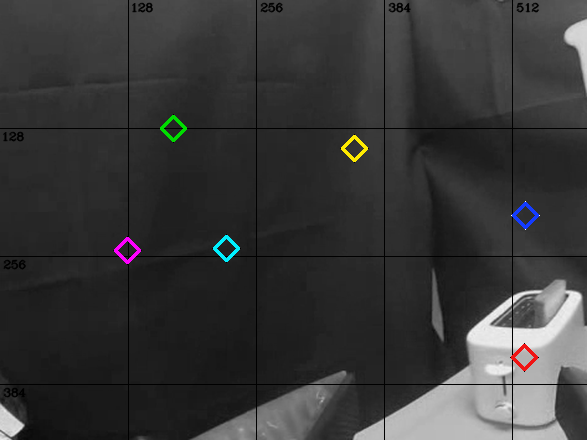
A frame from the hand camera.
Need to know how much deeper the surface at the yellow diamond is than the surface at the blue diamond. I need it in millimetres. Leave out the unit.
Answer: 125
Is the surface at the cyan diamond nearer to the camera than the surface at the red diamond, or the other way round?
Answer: surface at the red diamond
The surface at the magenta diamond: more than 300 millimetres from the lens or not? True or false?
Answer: true
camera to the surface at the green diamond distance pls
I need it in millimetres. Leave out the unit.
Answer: 757
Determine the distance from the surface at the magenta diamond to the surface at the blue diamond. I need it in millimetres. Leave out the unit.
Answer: 819
